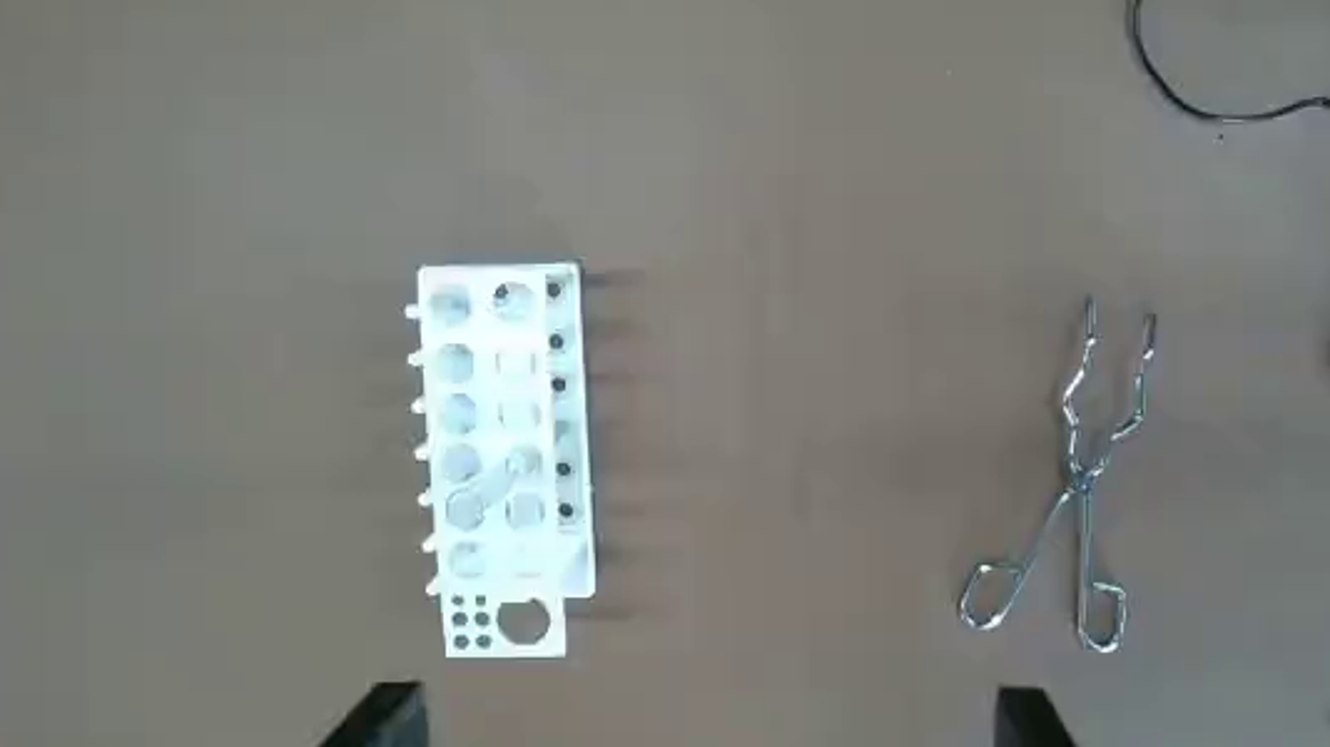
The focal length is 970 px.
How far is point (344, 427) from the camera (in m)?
0.632
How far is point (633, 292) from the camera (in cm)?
61.5
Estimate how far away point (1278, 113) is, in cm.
59.2
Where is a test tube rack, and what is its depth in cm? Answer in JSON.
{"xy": [499, 459], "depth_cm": 54.0}
